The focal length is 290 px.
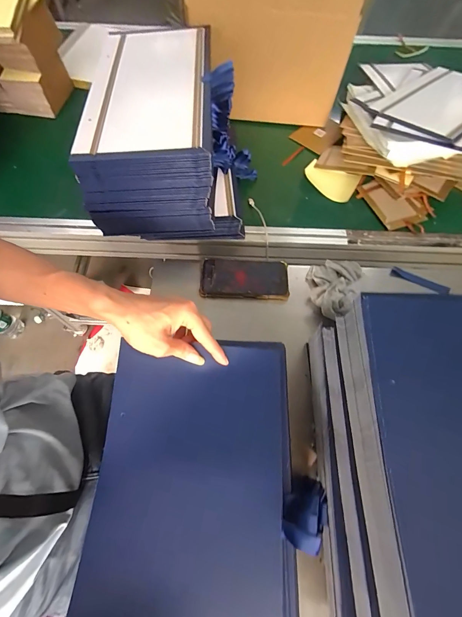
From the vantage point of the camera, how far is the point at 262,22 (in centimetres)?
60.6

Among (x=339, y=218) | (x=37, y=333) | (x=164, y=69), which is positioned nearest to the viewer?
(x=339, y=218)

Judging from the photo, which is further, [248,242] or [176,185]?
[248,242]

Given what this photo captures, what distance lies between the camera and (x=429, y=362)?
36.2cm

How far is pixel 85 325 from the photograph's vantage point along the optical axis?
1135mm

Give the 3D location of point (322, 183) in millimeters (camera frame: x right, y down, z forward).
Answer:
(220, -301, 707)

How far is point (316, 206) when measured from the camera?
0.716 metres

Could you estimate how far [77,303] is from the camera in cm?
33.4

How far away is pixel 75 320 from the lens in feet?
3.520

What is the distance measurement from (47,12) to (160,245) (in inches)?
26.82

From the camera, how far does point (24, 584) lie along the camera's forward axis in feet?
1.227

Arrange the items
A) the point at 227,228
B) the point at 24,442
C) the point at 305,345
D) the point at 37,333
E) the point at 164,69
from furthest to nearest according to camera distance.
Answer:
the point at 37,333 → the point at 164,69 → the point at 227,228 → the point at 305,345 → the point at 24,442

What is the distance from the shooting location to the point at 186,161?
0.430 m

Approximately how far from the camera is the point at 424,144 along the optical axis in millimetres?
627

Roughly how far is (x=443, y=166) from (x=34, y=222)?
915 millimetres

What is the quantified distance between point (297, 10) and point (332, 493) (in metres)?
0.854

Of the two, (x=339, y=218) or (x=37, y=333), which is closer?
(x=339, y=218)

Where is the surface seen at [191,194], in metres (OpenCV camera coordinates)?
(-0.065, -0.189, 0.481)

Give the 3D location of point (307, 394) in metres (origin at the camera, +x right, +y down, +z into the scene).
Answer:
(0.126, 0.142, 0.491)

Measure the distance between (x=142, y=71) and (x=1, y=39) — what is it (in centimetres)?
34.9

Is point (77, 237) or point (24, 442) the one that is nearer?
point (24, 442)

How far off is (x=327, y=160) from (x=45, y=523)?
879 mm

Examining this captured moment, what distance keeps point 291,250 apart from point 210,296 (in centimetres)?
23.3
